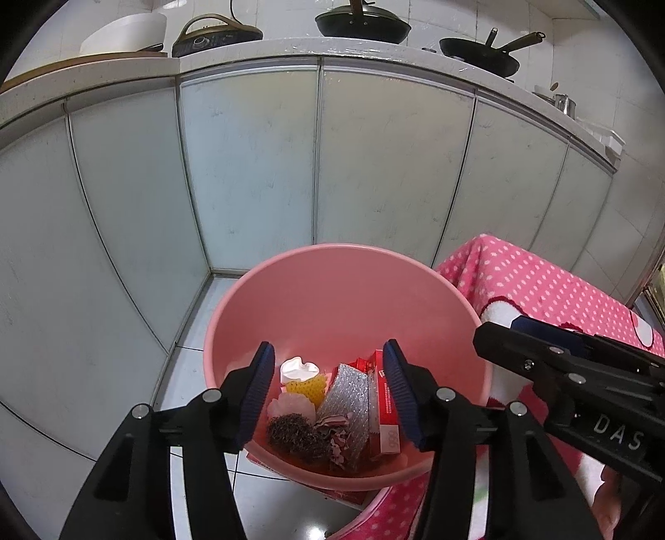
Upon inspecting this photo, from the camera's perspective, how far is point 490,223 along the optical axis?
0.691 metres

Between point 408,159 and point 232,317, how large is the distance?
0.592 meters

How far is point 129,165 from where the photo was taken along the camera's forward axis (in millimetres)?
371

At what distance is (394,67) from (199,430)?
682 millimetres

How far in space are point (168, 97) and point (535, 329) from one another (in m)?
0.785

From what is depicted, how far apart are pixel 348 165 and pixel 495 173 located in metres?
0.430

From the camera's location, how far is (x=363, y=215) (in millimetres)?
711

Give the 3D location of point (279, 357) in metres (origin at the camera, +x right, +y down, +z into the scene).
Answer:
(-0.064, 0.095, 0.311)

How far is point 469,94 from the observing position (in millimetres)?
442

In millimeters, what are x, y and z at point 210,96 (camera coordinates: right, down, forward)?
(-304, -471, 469)

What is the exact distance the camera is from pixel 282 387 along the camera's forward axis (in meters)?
0.305

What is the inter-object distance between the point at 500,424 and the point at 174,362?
0.784m

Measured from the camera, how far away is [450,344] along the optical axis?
8.57 inches

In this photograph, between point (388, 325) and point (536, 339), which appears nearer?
point (536, 339)

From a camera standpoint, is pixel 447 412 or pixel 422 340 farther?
pixel 422 340

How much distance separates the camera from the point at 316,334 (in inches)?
12.59

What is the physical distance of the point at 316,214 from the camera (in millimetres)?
711

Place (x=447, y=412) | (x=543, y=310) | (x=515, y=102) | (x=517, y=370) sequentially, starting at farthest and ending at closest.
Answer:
(x=515, y=102)
(x=543, y=310)
(x=517, y=370)
(x=447, y=412)

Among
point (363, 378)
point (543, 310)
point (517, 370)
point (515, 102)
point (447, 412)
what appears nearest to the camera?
point (447, 412)

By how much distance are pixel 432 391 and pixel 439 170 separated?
673 millimetres

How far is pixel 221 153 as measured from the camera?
0.582 m

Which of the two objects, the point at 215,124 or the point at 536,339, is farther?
the point at 215,124

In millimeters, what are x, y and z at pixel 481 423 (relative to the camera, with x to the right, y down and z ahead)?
(49, 46, 63)
